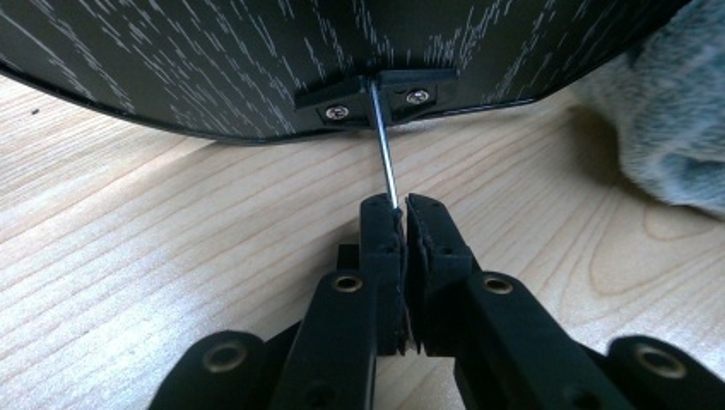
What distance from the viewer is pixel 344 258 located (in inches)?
3.53

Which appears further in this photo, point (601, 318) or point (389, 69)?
point (601, 318)

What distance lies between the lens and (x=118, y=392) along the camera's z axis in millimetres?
92

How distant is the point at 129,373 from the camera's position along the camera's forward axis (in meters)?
0.09

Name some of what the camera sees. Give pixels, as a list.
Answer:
- thin metal rod (385, 149)

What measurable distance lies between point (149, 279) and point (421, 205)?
0.265ft

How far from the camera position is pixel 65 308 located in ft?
0.34

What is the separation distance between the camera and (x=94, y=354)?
0.316ft

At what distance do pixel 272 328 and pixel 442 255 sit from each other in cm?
5.4

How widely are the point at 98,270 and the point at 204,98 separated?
0.07m

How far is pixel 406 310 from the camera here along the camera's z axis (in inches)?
3.27

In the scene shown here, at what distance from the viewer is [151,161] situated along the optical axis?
13.0 cm

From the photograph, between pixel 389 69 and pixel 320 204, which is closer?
pixel 389 69

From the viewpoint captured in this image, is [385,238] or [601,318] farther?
[601,318]

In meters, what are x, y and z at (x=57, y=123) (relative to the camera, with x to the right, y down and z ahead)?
(-0.115, -0.031, 0.138)

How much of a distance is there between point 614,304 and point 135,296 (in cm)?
13.6

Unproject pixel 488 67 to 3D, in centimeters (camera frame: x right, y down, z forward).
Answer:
(3.2, -3.5, 9.4)

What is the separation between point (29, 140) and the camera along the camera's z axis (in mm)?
134
